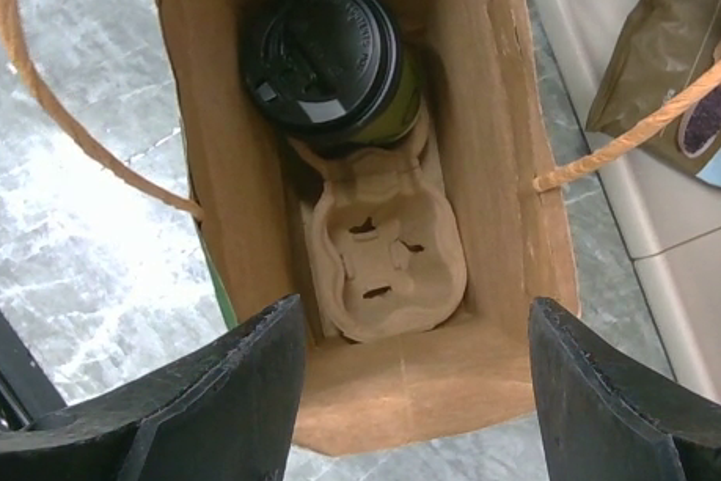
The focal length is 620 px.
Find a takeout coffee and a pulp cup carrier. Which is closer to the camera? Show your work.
Takeout coffee: pixel (329, 62), depth ~ 32.1 cm
Pulp cup carrier: pixel (387, 244), depth ~ 44.2 cm
Compare the depths: 32.1 < 44.2
Closer to the camera: takeout coffee
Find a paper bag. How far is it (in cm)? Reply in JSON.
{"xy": [380, 401], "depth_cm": 21.1}
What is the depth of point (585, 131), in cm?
44.5
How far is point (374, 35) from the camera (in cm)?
31.9
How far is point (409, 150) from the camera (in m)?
0.43
